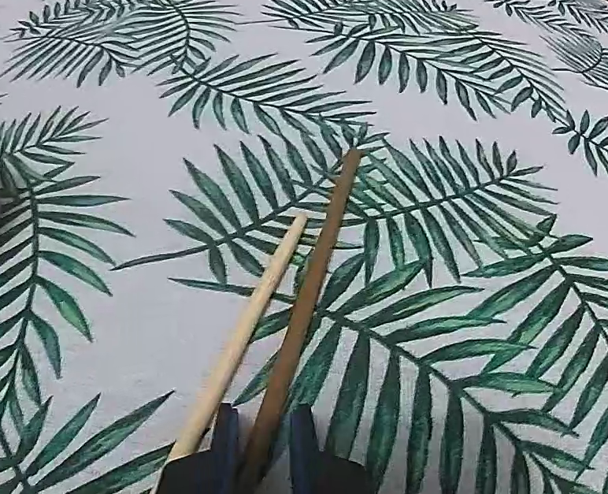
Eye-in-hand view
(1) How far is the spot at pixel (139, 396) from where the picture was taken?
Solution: 5.1 in.
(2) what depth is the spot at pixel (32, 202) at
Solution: 7.1 in.
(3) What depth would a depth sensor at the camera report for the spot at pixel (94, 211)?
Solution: 7.0 in.
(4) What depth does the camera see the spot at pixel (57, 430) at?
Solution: 4.7 in.
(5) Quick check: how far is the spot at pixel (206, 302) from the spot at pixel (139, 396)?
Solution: 1.5 in.
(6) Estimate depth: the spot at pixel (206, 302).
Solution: 6.0 in.
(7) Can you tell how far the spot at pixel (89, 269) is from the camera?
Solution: 6.3 in.
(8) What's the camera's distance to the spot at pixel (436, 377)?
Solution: 5.5 in.
